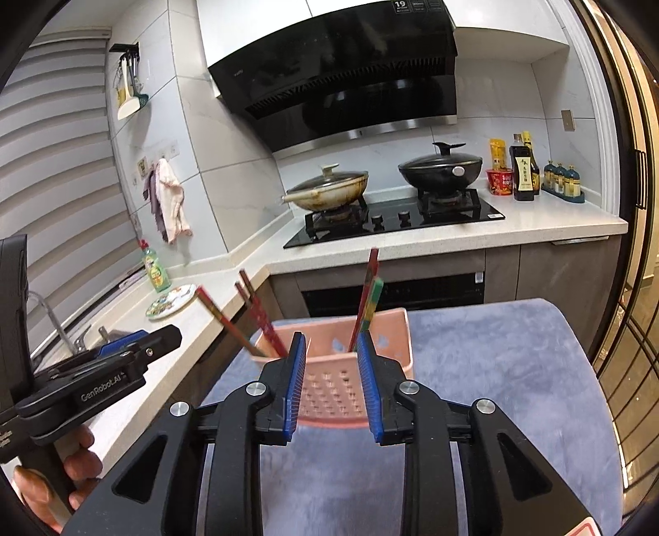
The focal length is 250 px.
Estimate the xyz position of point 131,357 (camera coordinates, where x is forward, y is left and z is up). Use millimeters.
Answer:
(94, 100, -40)

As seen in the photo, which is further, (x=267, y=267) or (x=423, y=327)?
(x=267, y=267)

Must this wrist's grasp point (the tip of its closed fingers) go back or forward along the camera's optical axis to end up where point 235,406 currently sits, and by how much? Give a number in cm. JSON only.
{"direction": "back", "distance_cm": 6.1}

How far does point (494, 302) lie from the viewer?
0.693 metres

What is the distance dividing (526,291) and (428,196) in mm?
496

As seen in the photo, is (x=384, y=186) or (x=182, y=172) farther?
(x=384, y=186)

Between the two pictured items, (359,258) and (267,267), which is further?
(267,267)

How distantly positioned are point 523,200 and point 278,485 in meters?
1.125

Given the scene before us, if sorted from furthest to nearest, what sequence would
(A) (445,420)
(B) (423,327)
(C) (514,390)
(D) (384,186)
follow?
1. (D) (384,186)
2. (B) (423,327)
3. (C) (514,390)
4. (A) (445,420)

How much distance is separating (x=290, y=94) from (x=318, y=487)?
1.144 metres

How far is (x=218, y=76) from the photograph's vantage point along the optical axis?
687 mm

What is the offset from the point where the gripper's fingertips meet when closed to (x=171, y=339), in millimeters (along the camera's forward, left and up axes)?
(24, 116, -8)

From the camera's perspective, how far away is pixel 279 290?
2.820 feet

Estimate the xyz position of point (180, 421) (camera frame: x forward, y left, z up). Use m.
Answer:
(0.058, 0.046, -0.044)

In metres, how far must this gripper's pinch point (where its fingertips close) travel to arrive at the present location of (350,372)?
0.146

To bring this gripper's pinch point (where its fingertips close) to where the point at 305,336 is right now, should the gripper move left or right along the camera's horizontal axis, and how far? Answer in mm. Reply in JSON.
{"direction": "left", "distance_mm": 34}

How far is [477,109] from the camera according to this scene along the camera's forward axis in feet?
2.790

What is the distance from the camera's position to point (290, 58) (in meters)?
0.644

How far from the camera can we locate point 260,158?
1079 mm

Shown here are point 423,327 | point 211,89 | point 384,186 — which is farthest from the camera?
point 384,186

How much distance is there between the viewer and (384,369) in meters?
0.092

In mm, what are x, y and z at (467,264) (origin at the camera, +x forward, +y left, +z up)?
(660, -392, 35)

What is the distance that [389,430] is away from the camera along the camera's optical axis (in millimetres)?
64

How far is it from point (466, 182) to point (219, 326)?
87.7 centimetres

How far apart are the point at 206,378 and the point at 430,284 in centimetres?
66.2

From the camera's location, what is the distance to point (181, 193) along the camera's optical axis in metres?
0.762

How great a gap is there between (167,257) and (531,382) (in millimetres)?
1222
